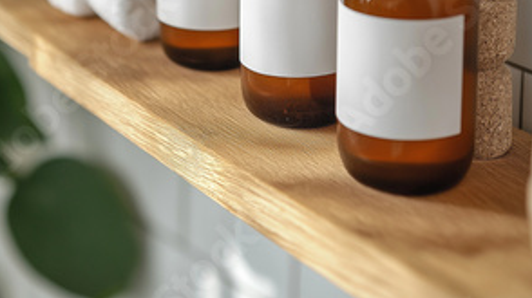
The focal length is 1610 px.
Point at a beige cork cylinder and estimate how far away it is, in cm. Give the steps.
Pixel: (493, 114)
Endpoints: (489, 159), (496, 67)
Apparent size = sqrt((496 - 489)**2 + (159 - 67)**2) = 92 px
Actual size ~ 5.3 cm
Depth = focal length * actual size / apparent size = 1610 * 5.3 / 92 = 92.8 cm
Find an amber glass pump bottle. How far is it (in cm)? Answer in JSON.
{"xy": [406, 38], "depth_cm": 84.8}
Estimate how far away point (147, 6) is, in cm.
109.9
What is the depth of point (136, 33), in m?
1.103
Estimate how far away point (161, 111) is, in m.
0.989
